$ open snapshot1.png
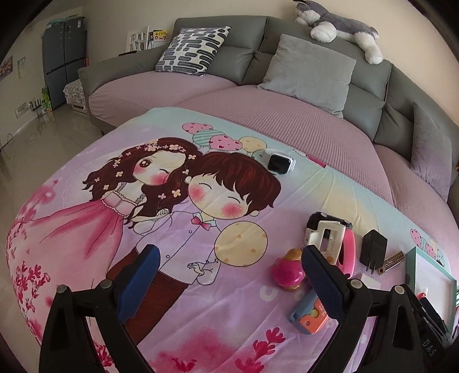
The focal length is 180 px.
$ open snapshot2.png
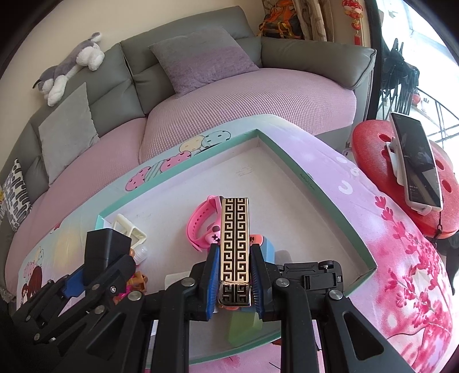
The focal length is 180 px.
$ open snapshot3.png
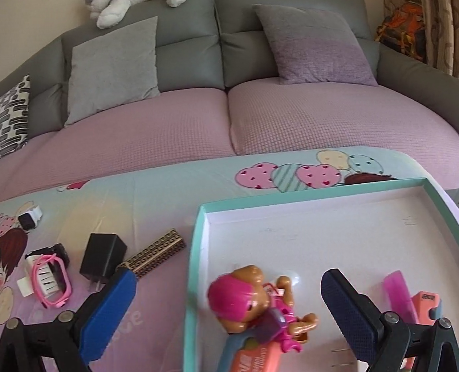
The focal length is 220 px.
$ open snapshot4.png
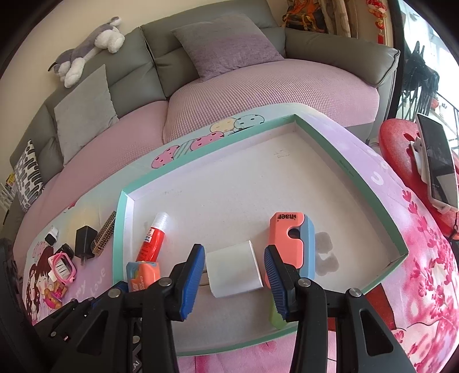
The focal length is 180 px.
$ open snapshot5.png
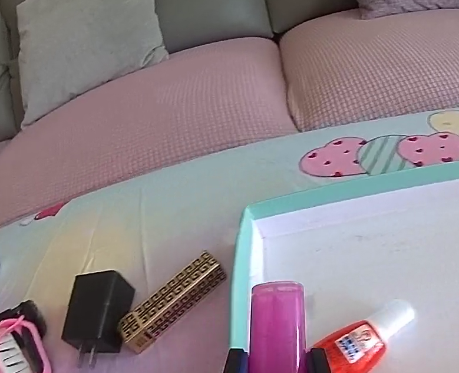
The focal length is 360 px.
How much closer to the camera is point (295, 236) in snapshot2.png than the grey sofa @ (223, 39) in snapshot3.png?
62.2 centimetres
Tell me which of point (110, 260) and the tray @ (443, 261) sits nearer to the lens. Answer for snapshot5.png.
the tray @ (443, 261)
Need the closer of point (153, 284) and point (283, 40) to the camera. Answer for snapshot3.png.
point (153, 284)
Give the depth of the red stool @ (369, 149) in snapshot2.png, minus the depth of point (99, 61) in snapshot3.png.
-42.1 centimetres
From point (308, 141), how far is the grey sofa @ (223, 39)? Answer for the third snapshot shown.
67.7 centimetres
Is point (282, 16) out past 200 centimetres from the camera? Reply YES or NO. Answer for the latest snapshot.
NO
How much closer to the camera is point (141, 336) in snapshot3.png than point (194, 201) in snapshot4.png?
6.8 centimetres
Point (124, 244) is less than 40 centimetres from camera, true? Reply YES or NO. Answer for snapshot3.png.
YES
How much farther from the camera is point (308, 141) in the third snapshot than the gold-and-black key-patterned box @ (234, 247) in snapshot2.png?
29.5 centimetres
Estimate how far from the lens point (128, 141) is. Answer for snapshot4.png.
44.2 centimetres
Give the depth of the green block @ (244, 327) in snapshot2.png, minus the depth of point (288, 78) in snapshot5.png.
-46.2 centimetres
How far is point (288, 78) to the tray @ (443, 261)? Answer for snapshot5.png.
45.8 centimetres
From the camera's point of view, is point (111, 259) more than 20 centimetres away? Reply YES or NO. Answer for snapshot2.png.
NO
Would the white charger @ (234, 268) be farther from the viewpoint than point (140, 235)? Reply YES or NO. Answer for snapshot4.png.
NO
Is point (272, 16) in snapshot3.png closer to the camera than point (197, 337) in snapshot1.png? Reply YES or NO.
NO
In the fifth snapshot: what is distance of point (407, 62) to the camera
41.9 centimetres
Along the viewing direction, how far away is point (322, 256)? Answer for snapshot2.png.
14.9 centimetres
